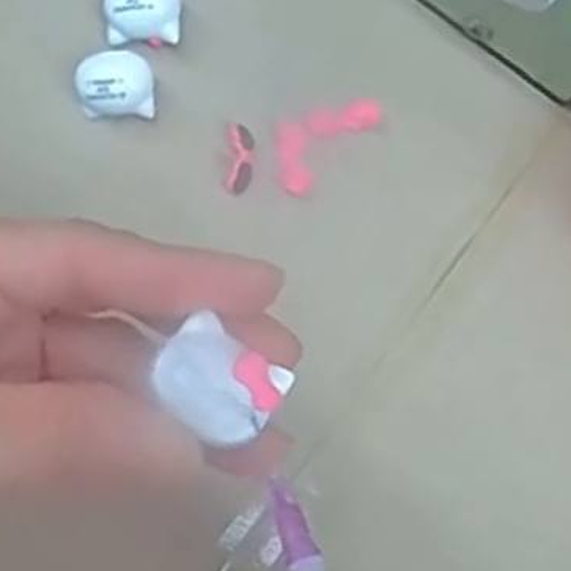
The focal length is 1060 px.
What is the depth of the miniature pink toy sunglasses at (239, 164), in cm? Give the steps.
Opposite edges: (242, 124), (237, 195)
Actual size ≈ 2.4 cm
Size in pixels = √((242 − 237)² + (195 − 124)²) = 71 px
Depth = focal length × actual size / size in pixels = 1060 × 2.4 / 71 = 35.8 cm
